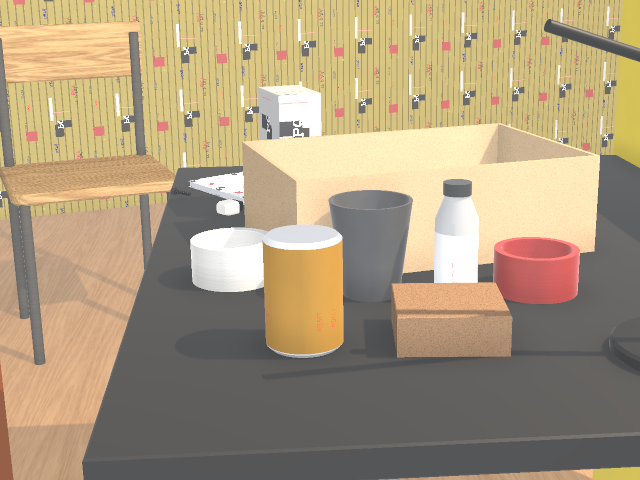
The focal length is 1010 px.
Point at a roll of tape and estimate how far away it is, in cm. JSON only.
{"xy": [535, 272], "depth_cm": 105.3}
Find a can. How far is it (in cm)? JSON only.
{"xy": [303, 290], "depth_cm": 90.9}
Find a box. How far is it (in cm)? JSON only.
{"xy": [450, 320], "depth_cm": 91.6}
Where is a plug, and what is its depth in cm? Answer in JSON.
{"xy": [229, 207], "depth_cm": 143.6}
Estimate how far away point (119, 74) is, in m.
2.93
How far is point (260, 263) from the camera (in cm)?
112.1
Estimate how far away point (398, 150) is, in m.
1.41
